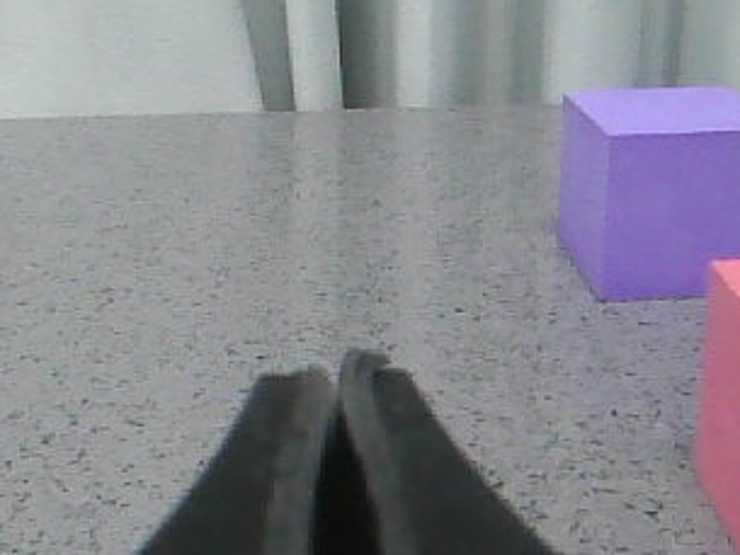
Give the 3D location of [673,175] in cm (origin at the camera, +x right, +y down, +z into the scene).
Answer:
(10.0, -3.4, 39.7)

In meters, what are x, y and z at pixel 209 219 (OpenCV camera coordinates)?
(-0.067, -0.024, 0.497)

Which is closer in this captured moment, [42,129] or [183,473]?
[183,473]

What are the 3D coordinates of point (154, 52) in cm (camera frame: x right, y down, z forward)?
(-11.9, -12.4, 64.3)

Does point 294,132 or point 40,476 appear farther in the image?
point 294,132

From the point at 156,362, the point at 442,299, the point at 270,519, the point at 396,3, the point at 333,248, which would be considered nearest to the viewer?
the point at 270,519

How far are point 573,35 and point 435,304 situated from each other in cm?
30.2

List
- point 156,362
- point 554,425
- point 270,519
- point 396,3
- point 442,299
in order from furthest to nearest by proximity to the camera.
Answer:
1. point 396,3
2. point 442,299
3. point 156,362
4. point 554,425
5. point 270,519

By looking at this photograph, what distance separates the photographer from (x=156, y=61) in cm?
64.6

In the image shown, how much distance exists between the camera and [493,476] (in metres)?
0.328

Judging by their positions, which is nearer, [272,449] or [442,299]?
[272,449]

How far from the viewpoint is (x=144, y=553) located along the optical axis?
0.084 m

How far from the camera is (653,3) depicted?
2.246 ft

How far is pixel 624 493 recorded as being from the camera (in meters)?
0.306

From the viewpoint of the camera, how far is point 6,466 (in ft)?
1.048

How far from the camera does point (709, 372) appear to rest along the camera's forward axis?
0.298 metres

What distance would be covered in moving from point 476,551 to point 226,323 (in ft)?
1.056

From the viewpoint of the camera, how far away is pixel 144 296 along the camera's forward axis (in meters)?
0.423

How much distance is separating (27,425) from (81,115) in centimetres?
35.0

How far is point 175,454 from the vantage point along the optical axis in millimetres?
325

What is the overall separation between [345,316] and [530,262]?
3.20 inches

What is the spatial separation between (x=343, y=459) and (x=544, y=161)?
1.531 feet

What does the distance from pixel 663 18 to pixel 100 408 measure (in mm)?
466
